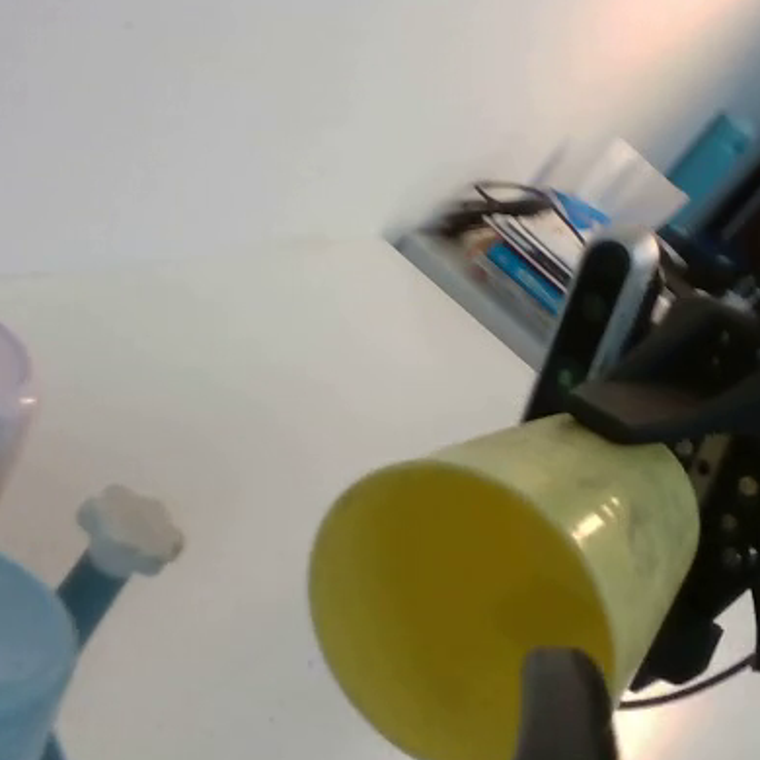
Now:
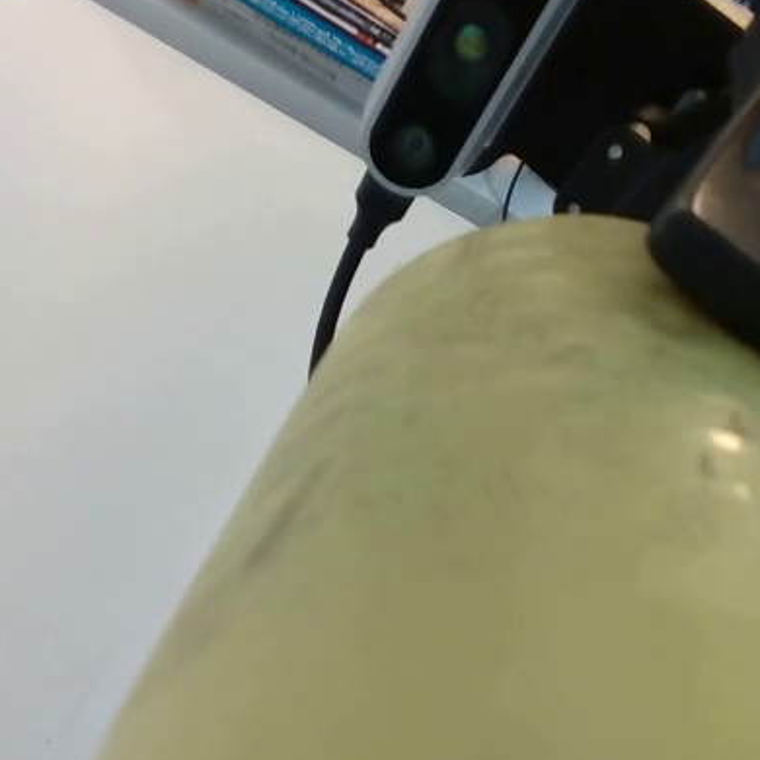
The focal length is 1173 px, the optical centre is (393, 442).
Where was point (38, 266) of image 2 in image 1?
[325, 403]
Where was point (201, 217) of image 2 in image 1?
[447, 411]
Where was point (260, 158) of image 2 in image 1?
[502, 390]
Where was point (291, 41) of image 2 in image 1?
[549, 319]
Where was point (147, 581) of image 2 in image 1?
hidden
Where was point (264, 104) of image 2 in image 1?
[516, 358]
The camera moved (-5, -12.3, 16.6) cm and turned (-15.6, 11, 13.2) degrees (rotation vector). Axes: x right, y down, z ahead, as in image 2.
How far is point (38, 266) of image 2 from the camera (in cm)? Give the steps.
Same point in image 1: (325, 403)
Lens distortion: small
Corrected for the turn = (325, 403) rotated by (15.6, -11, -13.2) degrees = (39, 113)
Parallax in y = 113 - 266 = -153 px
Pixels from centre = 113 - 442 = -329 px
Depth = (focal length * move down - pixels from centre * move ahead) / parallax = (1173 * (-12.3) - (-329) * 16.6) / (-153) = (-14427.9 - (-5461.4)) / (-153) = -8966.5 / (-153) = 58.6 cm
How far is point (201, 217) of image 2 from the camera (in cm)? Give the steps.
Same point in image 1: (447, 411)
Lens distortion: small
Corrected for the turn = (447, 411) rotated by (15.6, -11, -13.2) degrees = (171, 95)
Parallax in y = 95 - 217 = -122 px
Pixels from centre = 95 - 442 = -347 px
Depth = (focal length * move down - pixels from centre * move ahead) / parallax = (1173 * (-12.3) - (-347) * 16.6) / (-122) = (-14427.9 - (-5760.2)) / (-122) = -8667.7 / (-122) = 71.0 cm
